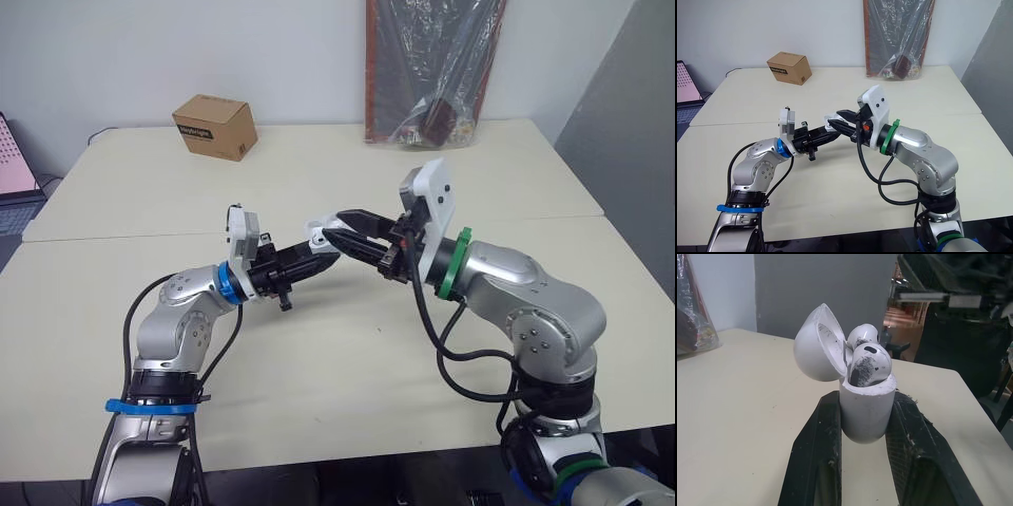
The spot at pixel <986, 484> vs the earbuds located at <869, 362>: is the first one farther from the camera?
yes
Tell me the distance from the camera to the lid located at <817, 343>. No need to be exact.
6 centimeters
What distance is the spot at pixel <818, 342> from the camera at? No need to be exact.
6 centimeters
